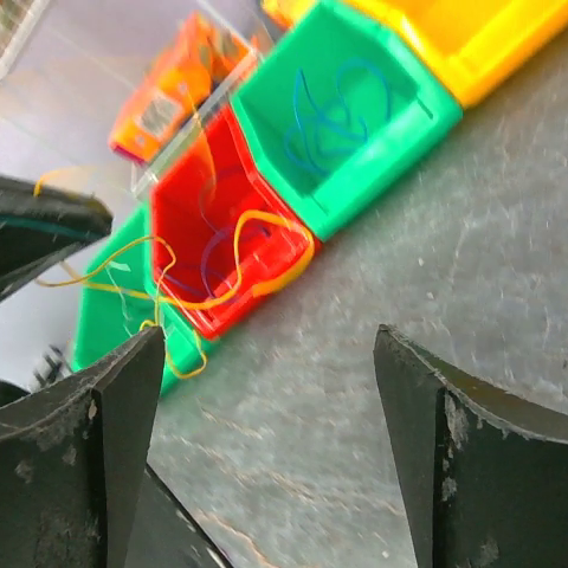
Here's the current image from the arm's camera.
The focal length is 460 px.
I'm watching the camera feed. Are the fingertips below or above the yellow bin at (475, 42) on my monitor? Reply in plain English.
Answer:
In the image, the fingertips are below the yellow bin at (475, 42).
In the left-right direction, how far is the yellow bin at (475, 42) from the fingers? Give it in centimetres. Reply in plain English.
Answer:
The lateral shift required before the jaws line up with the yellow bin at (475, 42) is 12.2 centimetres to the right.
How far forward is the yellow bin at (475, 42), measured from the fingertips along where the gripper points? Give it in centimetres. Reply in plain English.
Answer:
Counting only the direction the gripper points, the yellow bin at (475, 42) is ahead of the jaw tips by 19.9 centimetres.
